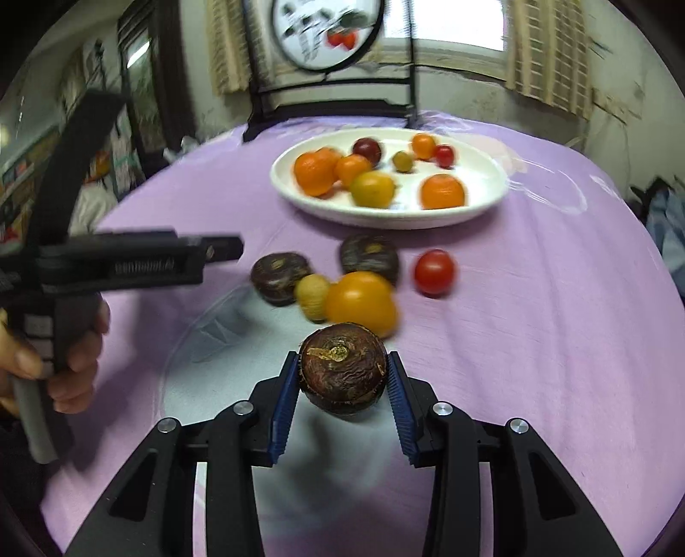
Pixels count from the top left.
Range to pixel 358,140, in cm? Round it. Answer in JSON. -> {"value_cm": 27}
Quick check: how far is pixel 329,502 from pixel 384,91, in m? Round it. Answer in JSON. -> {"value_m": 1.20}
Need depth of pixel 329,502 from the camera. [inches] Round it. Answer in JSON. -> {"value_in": 4}
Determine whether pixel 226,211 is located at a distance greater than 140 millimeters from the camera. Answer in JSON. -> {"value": true}
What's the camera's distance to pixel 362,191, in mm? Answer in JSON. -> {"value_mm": 203}
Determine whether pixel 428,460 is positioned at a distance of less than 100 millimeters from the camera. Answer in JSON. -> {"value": true}
